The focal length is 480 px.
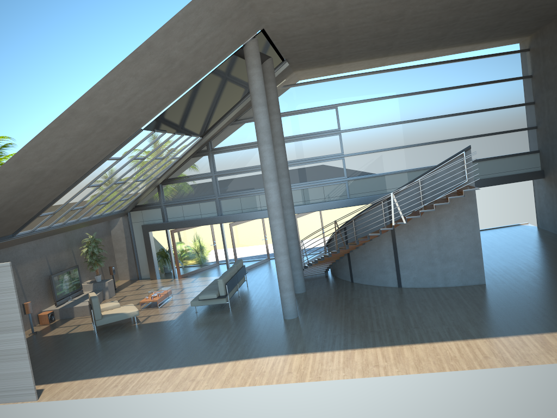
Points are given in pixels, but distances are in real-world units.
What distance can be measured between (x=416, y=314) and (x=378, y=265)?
281 cm

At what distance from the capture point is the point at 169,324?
13.2m

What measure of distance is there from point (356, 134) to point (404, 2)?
272 inches

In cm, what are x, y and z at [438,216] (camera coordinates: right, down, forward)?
(421, 19, 1268)

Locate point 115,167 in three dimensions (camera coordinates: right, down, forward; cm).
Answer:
(-455, -116, 1347)

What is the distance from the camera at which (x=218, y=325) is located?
491 inches

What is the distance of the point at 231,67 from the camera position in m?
12.3

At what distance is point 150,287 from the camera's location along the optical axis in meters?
18.4

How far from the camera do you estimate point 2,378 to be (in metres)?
9.44

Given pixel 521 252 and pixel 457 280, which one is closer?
pixel 457 280

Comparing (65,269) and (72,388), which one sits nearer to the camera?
(72,388)

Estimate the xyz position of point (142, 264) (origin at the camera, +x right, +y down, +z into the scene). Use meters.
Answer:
(-5.70, 2.31, 20.16)

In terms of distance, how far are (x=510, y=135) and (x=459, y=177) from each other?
22.8 ft

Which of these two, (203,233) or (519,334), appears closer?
(519,334)

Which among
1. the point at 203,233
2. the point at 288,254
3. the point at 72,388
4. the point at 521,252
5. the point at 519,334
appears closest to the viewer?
the point at 519,334

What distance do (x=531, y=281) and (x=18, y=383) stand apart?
39.3 feet

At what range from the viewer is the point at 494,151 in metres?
17.9

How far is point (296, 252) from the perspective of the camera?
14285 mm

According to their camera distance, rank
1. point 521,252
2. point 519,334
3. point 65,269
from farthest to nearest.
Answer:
point 65,269
point 521,252
point 519,334

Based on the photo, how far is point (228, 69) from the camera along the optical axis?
1230cm

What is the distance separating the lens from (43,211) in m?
12.7

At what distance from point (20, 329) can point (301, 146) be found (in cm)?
1141

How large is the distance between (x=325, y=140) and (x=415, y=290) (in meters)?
7.07
